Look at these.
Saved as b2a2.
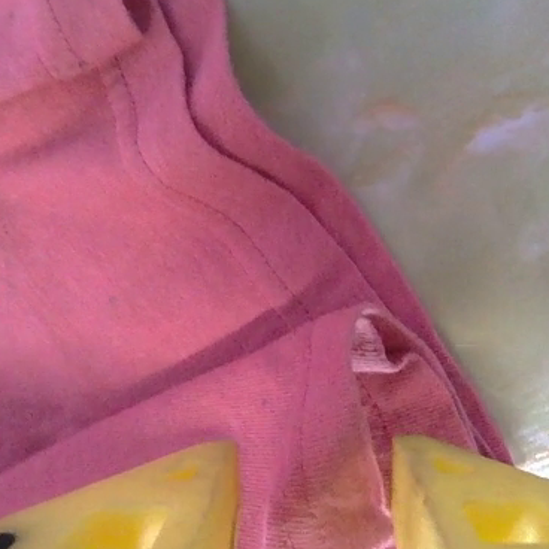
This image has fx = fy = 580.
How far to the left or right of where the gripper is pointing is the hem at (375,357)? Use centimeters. Best guess: 1.2 centimeters to the right.
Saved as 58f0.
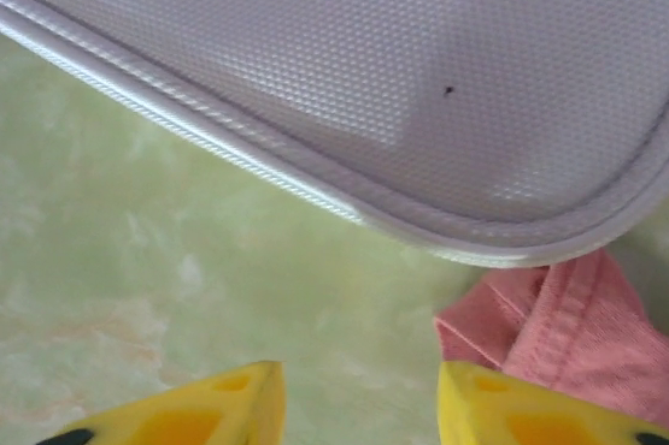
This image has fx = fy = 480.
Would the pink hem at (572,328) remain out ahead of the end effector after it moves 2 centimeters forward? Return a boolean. True
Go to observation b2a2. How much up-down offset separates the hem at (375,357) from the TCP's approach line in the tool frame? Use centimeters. Around 0.4 centimeters up, I think.
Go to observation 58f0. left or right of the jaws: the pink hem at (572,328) Going by the photo, right.
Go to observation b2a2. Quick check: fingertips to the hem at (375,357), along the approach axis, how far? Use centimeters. I'd say 2.3 centimeters.
